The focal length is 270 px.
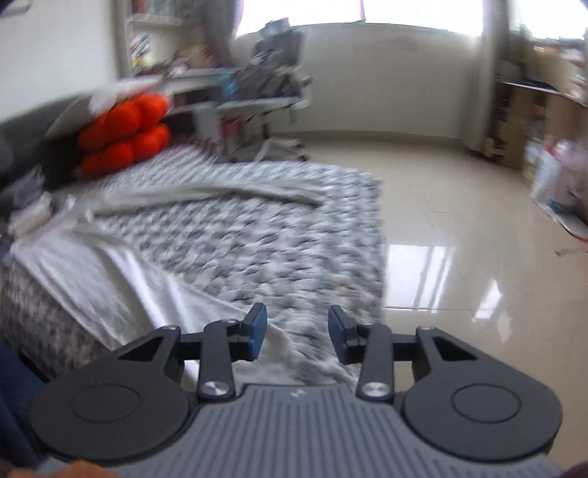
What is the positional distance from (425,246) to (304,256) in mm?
818

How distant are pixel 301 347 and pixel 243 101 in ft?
5.772

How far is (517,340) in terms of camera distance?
1.762 feet

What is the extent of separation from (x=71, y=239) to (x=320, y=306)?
43.5cm

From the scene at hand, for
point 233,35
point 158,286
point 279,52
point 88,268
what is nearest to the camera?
point 158,286

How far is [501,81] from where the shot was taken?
1371 mm

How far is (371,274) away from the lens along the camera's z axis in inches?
11.67

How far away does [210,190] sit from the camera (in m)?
0.429

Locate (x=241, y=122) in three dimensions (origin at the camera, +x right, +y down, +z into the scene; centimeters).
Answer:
(-46.6, -104.2, 215.0)

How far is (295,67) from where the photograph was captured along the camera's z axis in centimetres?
151.7

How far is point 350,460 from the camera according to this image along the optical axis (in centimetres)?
3.7

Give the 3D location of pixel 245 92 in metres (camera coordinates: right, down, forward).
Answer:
(-0.334, -1.005, 1.591)

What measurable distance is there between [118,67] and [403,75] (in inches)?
83.39

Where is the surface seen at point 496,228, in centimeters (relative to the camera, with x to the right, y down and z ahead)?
(91.1, -7.3, 99.3)

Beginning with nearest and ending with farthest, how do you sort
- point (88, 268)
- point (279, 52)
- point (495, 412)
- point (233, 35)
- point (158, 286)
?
point (495, 412) → point (158, 286) → point (88, 268) → point (279, 52) → point (233, 35)

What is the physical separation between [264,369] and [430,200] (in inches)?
51.52

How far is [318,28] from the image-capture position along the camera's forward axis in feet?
5.721

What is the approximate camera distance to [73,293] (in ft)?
0.787

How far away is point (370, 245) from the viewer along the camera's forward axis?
1.108ft

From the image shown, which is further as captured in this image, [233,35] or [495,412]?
[233,35]

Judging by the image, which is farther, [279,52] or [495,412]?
[279,52]

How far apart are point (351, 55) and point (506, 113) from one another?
4.409ft
